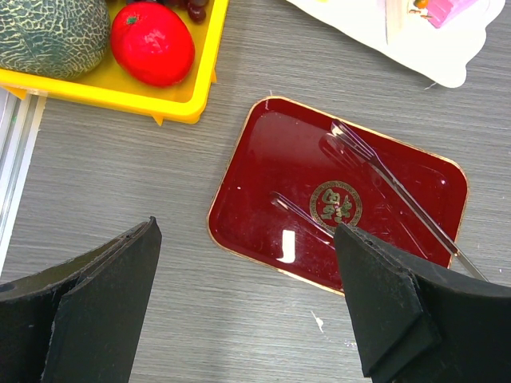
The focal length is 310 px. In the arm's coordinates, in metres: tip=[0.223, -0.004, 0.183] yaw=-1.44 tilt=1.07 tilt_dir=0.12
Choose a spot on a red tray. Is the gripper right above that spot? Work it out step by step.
Red tray: at (284, 155)
Spot straight below the gripper: (247, 244)
Error right in the picture: about 0.040 m
Error up in the picture: about 0.094 m
Picture right, in the arm's axes = (cos(yaw), sin(yaw)) = (cos(-1.44), sin(-1.44)) = (0.130, -0.991)
Picture up, in the arm's axes = (-sin(yaw), cos(yaw)) = (0.991, 0.130)
Move = error right * picture right + error up * picture up = 0.040 * (0.130, -0.991) + 0.094 * (0.991, 0.130) = (0.098, -0.027) m
New position = tip + move = (0.223, -0.004) + (0.098, -0.027) = (0.321, -0.031) m
Length of the move = sqrt(0.098^2 + (-0.027)^2) = 0.102 m
Lined up (within 0.02 m)? 0.102 >= 0.02, so no
